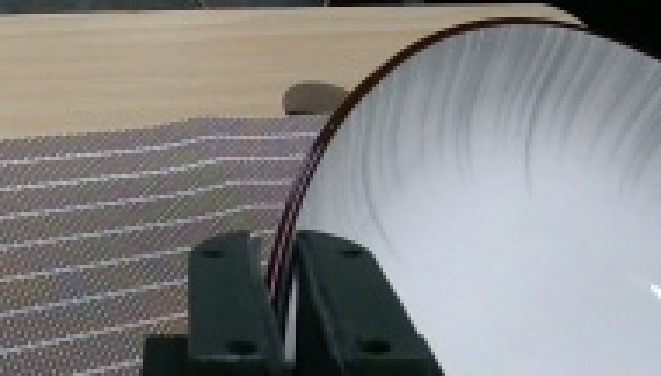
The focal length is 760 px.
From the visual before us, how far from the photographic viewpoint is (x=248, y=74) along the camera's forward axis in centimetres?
35.1

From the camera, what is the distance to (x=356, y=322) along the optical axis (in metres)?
0.083

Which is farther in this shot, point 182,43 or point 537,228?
point 182,43

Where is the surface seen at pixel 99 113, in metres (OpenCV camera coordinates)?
(-0.092, -0.030, 0.293)

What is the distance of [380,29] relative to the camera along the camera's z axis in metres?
0.429

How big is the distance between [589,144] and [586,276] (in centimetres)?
3.3

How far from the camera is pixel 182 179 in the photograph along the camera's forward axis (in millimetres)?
284

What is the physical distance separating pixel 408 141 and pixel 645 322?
0.079 metres

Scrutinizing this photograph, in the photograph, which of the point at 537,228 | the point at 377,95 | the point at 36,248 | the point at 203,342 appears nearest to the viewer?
the point at 203,342

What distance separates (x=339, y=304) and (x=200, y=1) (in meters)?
1.594

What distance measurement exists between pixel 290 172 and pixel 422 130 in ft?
0.455

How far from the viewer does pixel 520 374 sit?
0.587ft

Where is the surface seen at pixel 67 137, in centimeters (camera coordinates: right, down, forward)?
(-10.0, -1.9, 27.7)

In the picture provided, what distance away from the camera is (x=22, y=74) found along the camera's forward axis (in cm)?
29.2

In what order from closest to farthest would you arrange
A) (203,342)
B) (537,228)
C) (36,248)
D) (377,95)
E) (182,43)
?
(203,342), (377,95), (537,228), (36,248), (182,43)

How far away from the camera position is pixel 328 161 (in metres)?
0.159

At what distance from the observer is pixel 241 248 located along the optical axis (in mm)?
107

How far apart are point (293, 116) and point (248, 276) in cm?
24.8

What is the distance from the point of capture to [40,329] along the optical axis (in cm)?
21.4

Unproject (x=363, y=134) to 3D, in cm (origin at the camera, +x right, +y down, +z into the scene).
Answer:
(0.6, -1.1, 16.8)

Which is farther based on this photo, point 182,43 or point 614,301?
point 182,43

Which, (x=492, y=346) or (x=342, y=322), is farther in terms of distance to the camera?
(x=492, y=346)

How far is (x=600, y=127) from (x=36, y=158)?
183 millimetres
